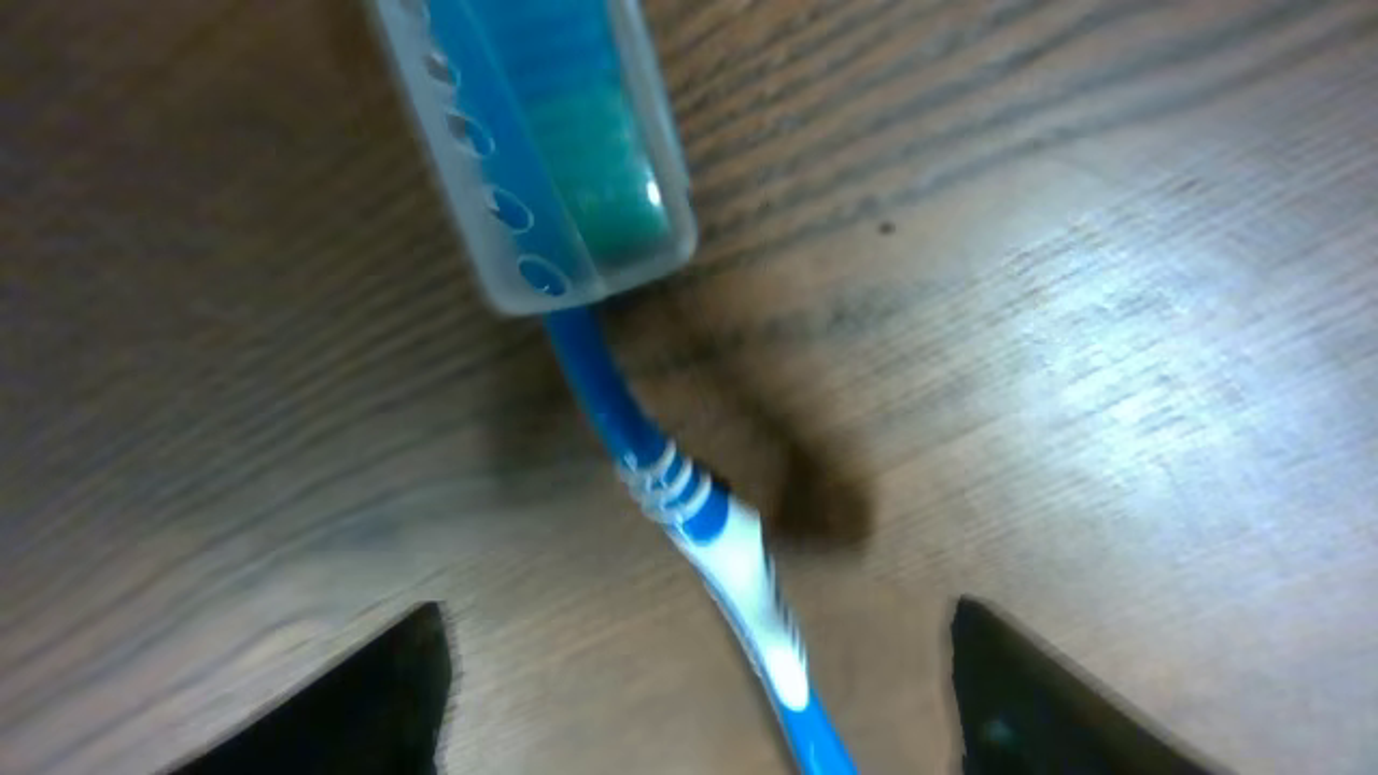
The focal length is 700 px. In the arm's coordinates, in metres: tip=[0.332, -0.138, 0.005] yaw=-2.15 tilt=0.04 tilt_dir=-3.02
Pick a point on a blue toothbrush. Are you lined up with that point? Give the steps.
Blue toothbrush: at (528, 74)
Going straight down, the gripper lands at: (679, 568)
Gap right in the picture ≈ -0.015 m
Gap up in the picture ≈ 0.070 m
Picture right, in the arm's axes = (cos(yaw), sin(yaw)) = (cos(-2.15), sin(-2.15)) = (-0.547, -0.837)
Picture up, in the arm's axes = (-sin(yaw), cos(yaw)) = (0.837, -0.547)
Move = gap right * picture right + gap up * picture up = -0.015 * (-0.547, -0.837) + 0.070 * (0.837, -0.547) = (0.067, -0.026) m
New position = tip + move = (0.332, -0.138) + (0.067, -0.026) = (0.399, -0.164) m
Length of the move = sqrt(0.067^2 + (-0.026)^2) = 0.072 m
Lined up (within 0.02 m)? 0.072 >= 0.02, so no
